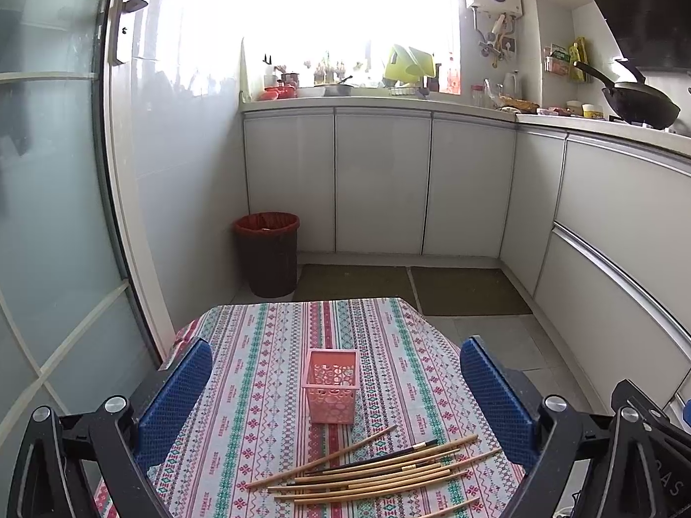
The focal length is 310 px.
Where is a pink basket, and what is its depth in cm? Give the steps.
Location: (330, 371)
Endpoints: (303, 386), (359, 386)
Apparent span = 359 - 303 = 56 px
Real span ~ 7.3 cm
Distance from the camera = focal length * real span / apparent span = 310 * 7.3 / 56 = 40.4 cm
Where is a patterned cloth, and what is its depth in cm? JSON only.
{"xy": [247, 429], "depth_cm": 40.1}
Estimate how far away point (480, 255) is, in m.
1.350
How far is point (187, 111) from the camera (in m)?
0.754
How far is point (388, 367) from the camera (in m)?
0.532
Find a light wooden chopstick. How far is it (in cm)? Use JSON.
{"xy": [297, 470], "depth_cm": 33.9}
